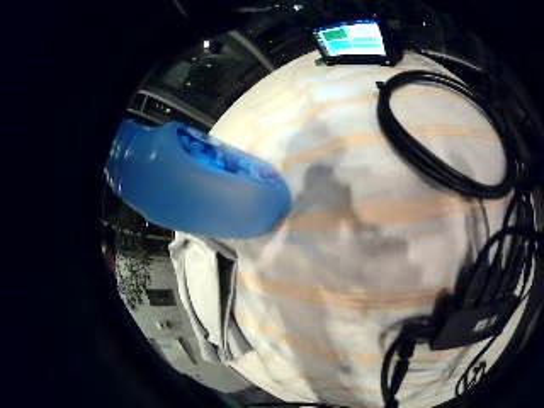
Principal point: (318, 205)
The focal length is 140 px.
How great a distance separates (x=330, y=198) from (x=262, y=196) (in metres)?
0.056

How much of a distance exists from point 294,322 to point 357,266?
90 millimetres

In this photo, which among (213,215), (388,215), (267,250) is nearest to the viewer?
(213,215)

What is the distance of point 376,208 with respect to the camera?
0.336 ft

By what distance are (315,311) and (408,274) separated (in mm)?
86

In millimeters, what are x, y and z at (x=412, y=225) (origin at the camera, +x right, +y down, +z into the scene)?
(70, 15, 89)

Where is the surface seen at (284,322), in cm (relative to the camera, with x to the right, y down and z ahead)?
(-3.6, 12.4, 11.1)

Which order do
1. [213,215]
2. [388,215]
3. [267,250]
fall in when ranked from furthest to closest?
[267,250] → [388,215] → [213,215]

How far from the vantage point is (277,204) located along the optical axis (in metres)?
0.120

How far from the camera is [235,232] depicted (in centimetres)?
9.6

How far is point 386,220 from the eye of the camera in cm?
9.8

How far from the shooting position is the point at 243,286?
0.471 ft

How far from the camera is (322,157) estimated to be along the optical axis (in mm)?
131

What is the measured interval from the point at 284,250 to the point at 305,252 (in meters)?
0.023

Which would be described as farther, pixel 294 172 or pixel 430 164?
pixel 294 172

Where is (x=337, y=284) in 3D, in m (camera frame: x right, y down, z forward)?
(0.015, 0.065, 0.102)

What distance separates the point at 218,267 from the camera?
150mm

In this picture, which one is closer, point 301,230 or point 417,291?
point 417,291

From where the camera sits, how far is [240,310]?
0.141 meters

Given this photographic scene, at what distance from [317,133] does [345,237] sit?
0.112 metres

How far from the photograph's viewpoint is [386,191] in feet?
0.334

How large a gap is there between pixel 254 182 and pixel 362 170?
0.088m

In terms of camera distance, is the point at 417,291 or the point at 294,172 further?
the point at 294,172
